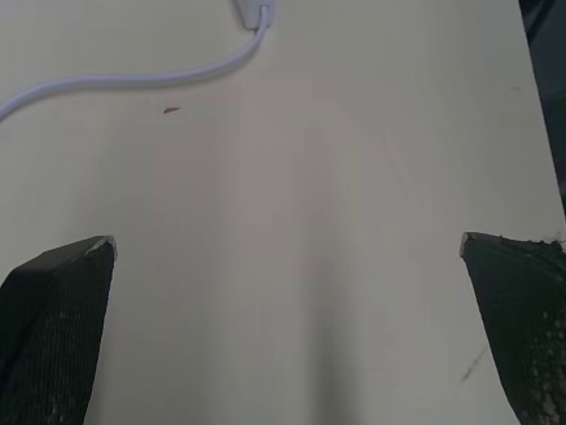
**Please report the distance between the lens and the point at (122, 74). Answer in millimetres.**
219 millimetres

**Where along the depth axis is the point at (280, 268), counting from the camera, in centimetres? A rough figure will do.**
19 centimetres

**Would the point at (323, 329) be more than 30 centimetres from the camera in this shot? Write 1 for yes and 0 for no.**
0

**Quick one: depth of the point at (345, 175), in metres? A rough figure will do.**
0.21 metres

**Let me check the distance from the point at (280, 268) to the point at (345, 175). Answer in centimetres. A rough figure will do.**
5 centimetres

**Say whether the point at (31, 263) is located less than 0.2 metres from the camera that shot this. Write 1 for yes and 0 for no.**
1

